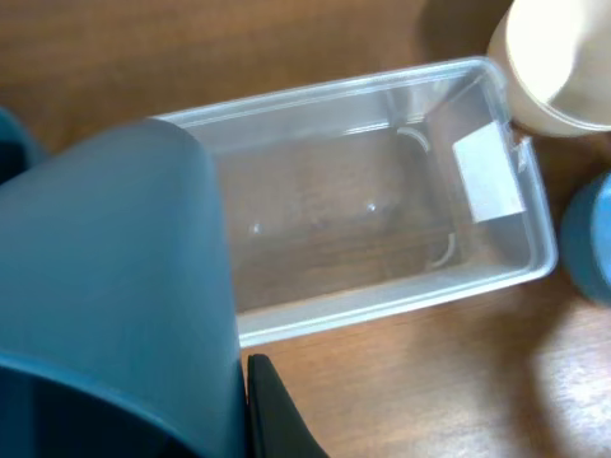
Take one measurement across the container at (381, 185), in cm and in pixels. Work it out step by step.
Real span ~ 19.0 cm
Opposite edges: (336, 82), (388, 314)
Span in the image = sqrt((388 - 336)**2 + (314 - 82)**2) = 238 px
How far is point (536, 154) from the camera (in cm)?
43.9
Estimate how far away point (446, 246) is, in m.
0.422
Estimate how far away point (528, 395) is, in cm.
40.6
